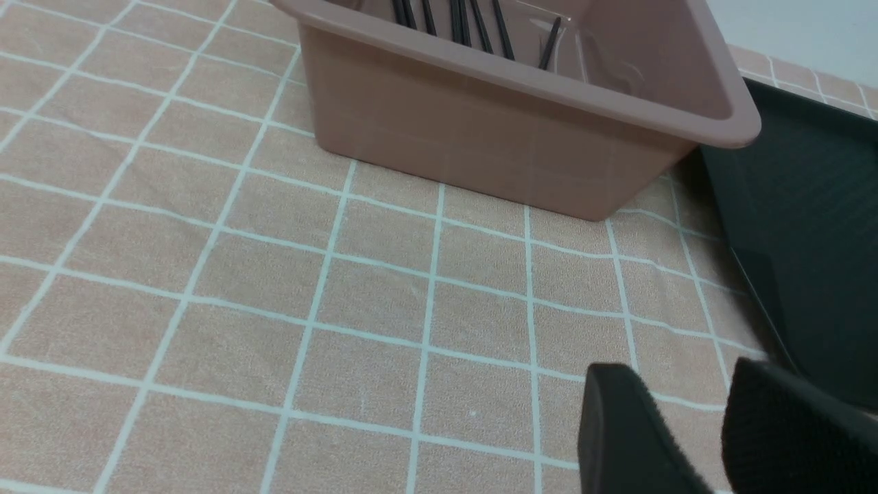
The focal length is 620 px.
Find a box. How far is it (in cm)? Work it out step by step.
Position in the image: (481, 143)
Endpoints: (312, 110), (756, 110)
Size in the image = 756 - 312 = 444 px
True size ≈ 19.8 cm
Distance from the camera = focal length × true size / size in the image = 620 × 19.8 / 444 = 27.6 cm
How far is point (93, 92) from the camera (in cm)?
28.9
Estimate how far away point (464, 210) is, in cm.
30.7
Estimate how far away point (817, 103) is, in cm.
45.6
